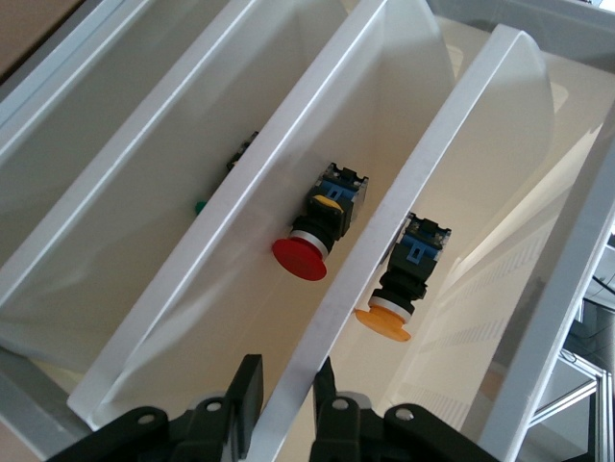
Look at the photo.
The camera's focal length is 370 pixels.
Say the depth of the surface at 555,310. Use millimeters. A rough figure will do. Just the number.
133

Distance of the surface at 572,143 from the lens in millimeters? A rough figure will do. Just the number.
238

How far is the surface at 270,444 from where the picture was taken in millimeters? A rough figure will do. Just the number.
134

